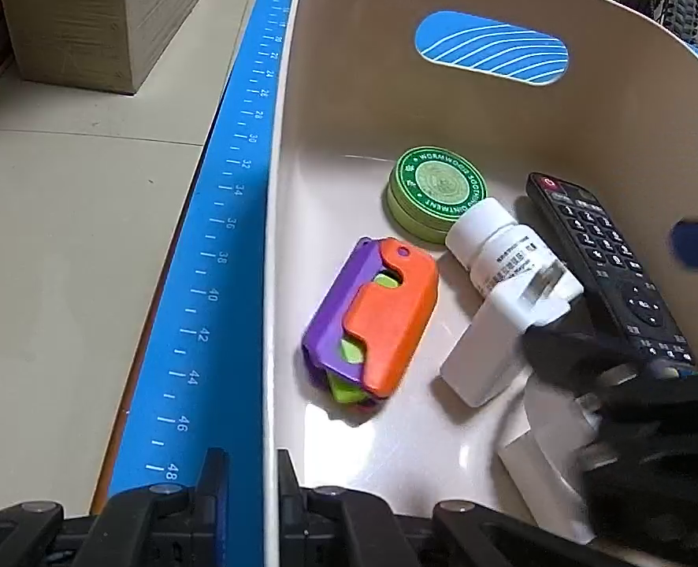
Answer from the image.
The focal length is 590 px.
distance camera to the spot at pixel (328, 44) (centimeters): 25
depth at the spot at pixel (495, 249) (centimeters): 24
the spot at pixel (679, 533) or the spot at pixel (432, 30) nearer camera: spot at pixel (679, 533)
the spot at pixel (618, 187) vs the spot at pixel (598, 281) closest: spot at pixel (598, 281)
